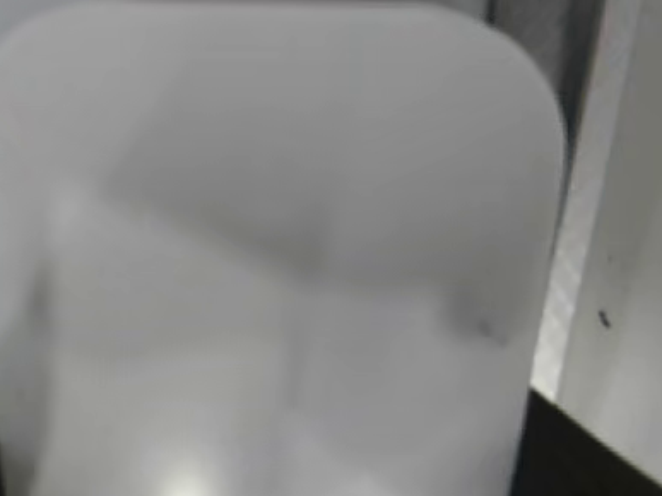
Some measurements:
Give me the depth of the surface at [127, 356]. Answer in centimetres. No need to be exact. 9
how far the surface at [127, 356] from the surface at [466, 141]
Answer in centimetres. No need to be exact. 4
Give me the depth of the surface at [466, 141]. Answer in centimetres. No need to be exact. 9
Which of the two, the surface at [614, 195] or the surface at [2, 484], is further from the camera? surface at [614, 195]
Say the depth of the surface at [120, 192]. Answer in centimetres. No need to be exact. 9
